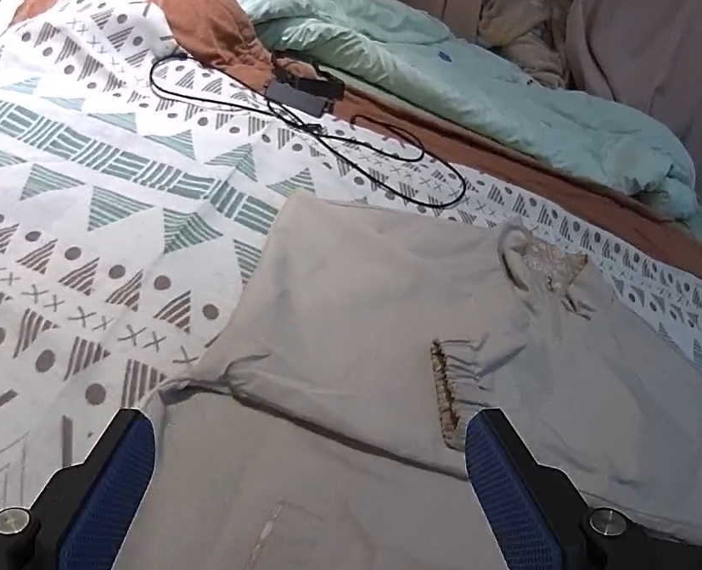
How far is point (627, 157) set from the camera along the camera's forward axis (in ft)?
3.479

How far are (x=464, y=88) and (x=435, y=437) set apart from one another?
86.0cm

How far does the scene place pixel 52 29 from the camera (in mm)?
580

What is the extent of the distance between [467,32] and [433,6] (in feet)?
0.415

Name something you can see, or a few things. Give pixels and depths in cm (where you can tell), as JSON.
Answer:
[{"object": "power brick", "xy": [303, 93], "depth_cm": 74.6}, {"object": "mint duvet", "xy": [472, 70]}, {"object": "large beige garment", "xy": [370, 536], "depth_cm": 28.3}]

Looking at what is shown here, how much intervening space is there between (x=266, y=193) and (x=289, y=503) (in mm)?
355

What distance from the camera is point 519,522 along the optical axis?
0.272 ft

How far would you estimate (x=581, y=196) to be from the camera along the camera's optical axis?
90.4 centimetres

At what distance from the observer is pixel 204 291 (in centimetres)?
41.1

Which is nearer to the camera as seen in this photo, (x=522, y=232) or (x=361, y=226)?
(x=361, y=226)

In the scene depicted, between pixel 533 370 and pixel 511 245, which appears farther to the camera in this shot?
pixel 511 245

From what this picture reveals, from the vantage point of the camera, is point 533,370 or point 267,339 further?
point 533,370

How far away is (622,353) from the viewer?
56.7 cm

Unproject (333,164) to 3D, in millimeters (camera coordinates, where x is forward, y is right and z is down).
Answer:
(657, -22, -153)

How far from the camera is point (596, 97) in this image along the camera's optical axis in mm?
1296

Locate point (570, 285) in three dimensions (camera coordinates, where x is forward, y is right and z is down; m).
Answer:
(0.625, 0.279, 0.001)

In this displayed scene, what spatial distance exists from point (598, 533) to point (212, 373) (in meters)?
0.296

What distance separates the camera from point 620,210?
0.952 metres
